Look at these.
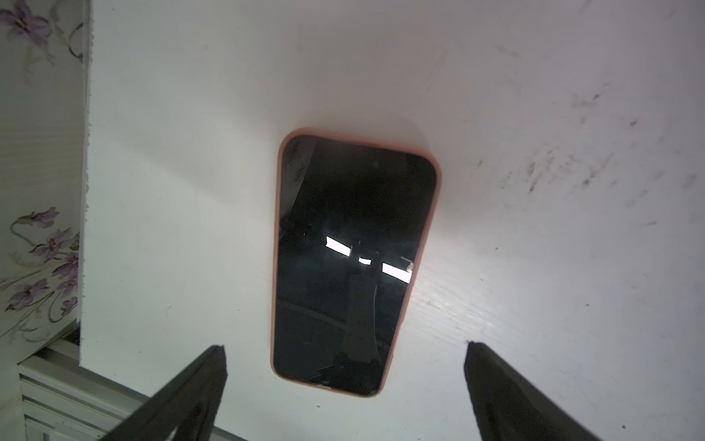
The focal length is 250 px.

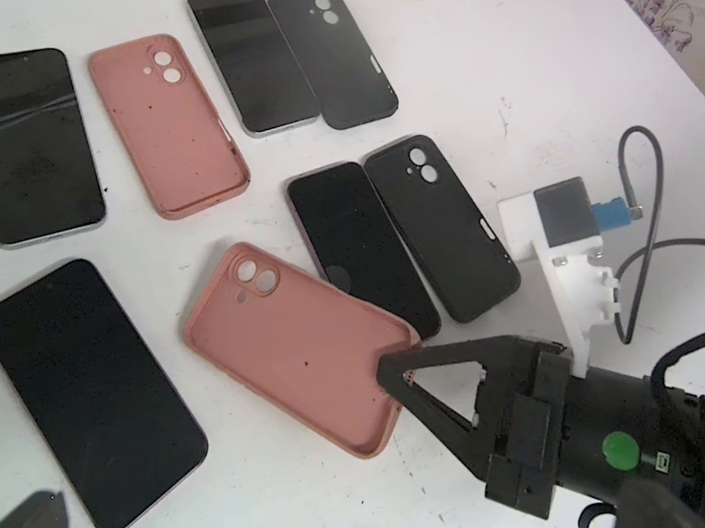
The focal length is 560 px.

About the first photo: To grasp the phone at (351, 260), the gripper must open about 8 centimetres.
